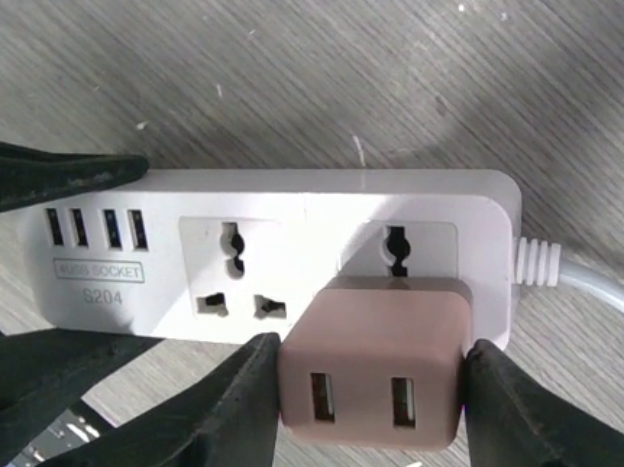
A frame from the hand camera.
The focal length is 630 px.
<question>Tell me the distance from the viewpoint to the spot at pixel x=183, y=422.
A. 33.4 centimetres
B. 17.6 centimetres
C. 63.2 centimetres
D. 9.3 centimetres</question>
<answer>D</answer>
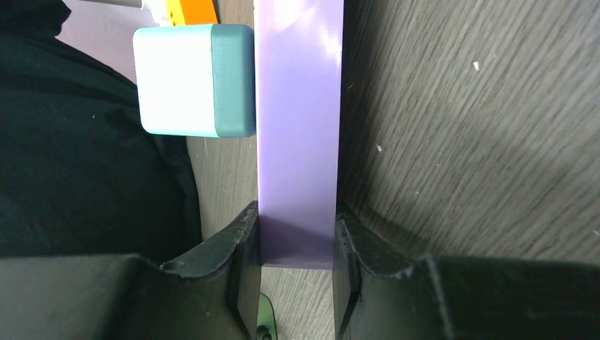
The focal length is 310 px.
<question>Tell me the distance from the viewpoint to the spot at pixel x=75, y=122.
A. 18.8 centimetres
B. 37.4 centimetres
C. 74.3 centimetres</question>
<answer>B</answer>
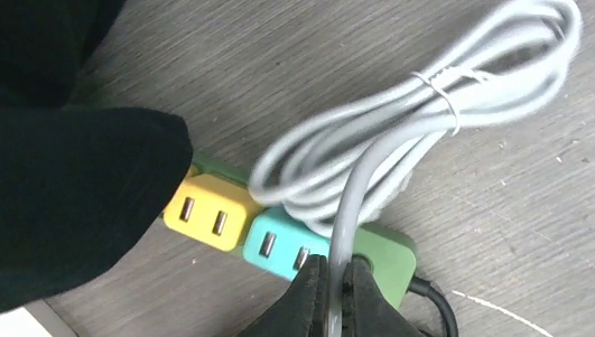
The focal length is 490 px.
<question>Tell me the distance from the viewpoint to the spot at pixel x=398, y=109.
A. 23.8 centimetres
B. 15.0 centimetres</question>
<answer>A</answer>
